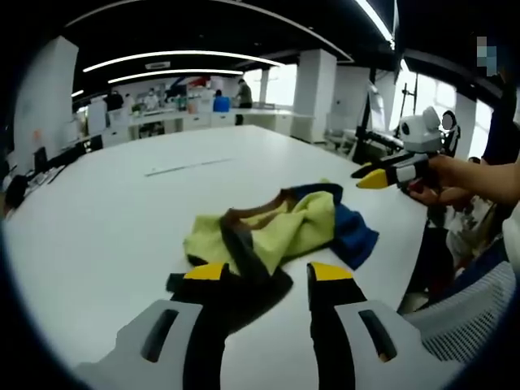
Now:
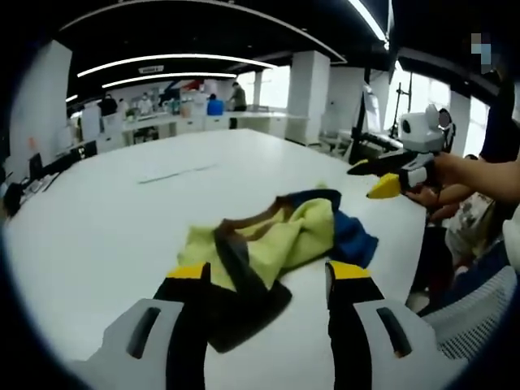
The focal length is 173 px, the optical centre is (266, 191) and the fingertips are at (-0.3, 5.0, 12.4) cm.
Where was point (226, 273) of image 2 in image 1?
[231, 258]
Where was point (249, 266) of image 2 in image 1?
[253, 253]
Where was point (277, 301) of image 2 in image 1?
[278, 288]
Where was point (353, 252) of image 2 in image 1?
[353, 244]
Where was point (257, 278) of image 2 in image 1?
[260, 264]
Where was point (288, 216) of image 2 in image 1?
[291, 207]
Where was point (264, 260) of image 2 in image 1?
[267, 247]
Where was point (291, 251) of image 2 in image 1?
[293, 240]
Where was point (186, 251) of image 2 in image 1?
[192, 238]
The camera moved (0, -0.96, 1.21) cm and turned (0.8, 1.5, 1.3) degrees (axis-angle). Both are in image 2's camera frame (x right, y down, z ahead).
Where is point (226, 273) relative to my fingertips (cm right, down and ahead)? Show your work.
Same point in image 1: (231, 258)
Lens distortion: too large to triangulate
Depth ≈ 19.0 cm
Right of the camera ≈ -5.0 cm
Down from the camera ≈ 10.0 cm
From the fingertips = (right, down, depth) - fingertips = (-5.0, 10.0, 19.0) - (-0.3, 5.0, 12.4) = (-4.7, 5.0, 6.6) cm
Between the fingers? no
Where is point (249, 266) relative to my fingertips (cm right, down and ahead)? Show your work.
Same point in image 1: (253, 253)
Lens distortion: too large to triangulate
Depth ≈ 17.8 cm
Right of the camera ≈ -2.0 cm
Down from the camera ≈ 8.3 cm
From the fingertips = (right, down, depth) - fingertips = (-2.0, 8.3, 17.8) - (-0.3, 5.0, 12.4) = (-1.7, 3.3, 5.4) cm
Between the fingers? no
